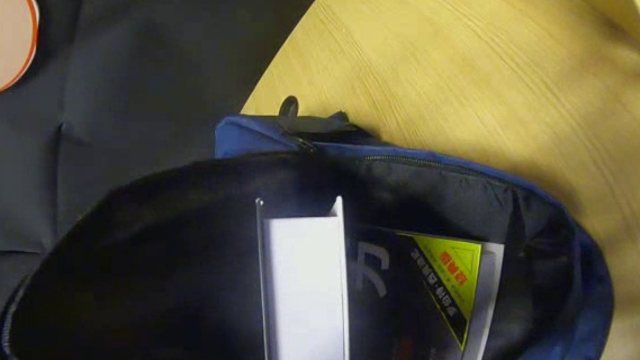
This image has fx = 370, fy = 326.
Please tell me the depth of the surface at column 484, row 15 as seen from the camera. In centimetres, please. about 26.8 centimetres
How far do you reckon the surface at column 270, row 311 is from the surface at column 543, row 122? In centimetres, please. about 23.4 centimetres
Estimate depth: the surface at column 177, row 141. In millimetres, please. about 616 millimetres
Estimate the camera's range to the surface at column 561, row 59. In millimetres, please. about 211 millimetres
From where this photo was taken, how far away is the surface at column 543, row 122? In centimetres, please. about 22.6 centimetres
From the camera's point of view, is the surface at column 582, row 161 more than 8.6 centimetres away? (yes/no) yes
